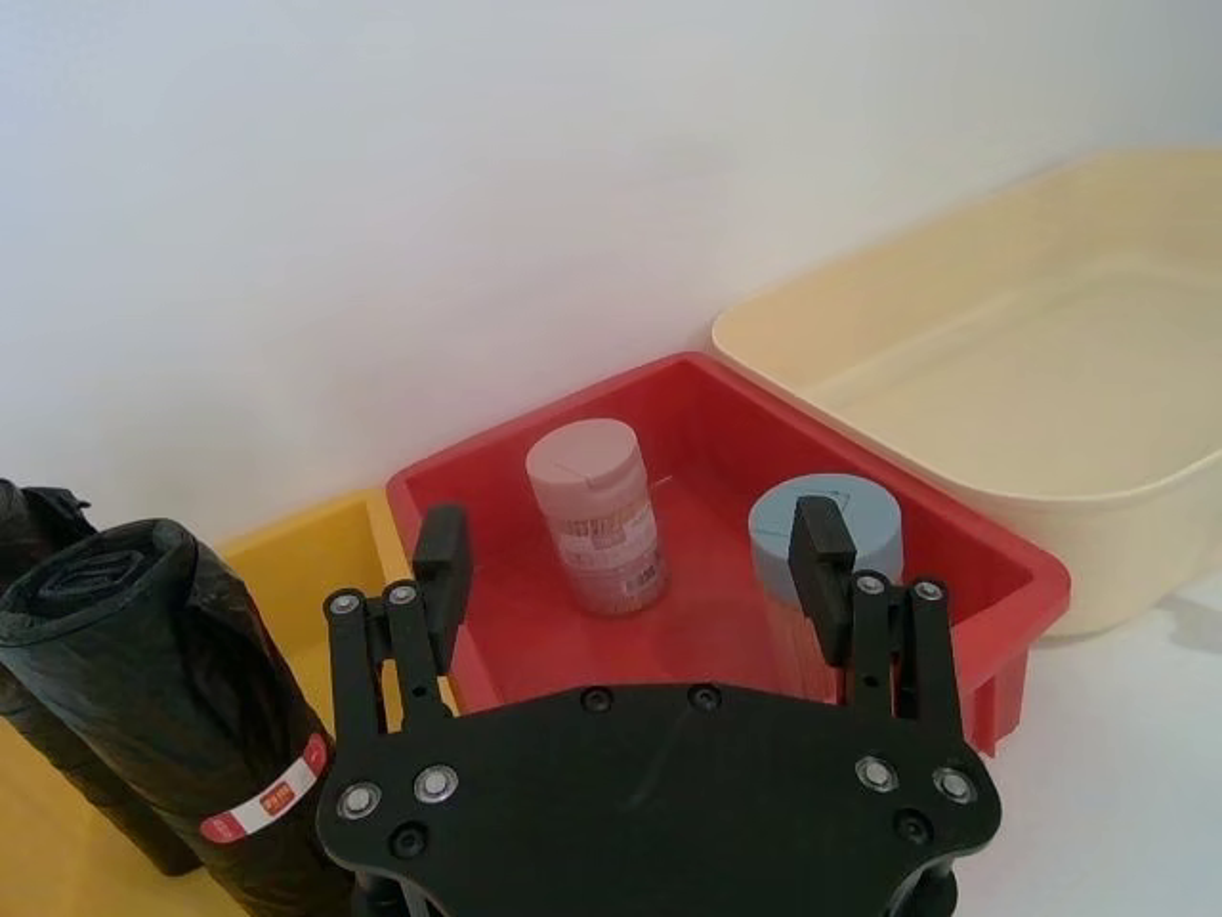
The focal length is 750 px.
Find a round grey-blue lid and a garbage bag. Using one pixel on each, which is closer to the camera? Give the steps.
Round grey-blue lid: at (867, 505), depth ≈ 25.5 cm
Garbage bag: at (134, 631), depth ≈ 16.4 cm
Depths: 16.4 < 25.5
Closer: garbage bag
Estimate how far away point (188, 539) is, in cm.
17.9
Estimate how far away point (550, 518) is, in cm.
33.4
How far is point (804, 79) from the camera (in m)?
0.416
